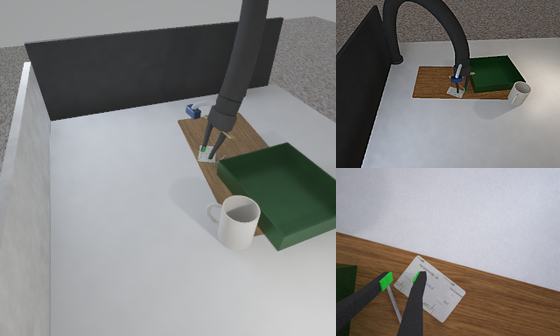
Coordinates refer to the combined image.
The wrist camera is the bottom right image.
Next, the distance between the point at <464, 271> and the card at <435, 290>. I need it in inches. 1.9
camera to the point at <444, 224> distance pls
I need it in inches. 5.8
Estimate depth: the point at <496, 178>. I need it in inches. 5.9
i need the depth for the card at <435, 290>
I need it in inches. 5.6
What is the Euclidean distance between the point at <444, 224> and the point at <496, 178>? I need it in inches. 4.0
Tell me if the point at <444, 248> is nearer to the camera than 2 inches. no
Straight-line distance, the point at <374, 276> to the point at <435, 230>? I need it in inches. 4.1
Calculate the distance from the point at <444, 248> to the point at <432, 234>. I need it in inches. 1.0
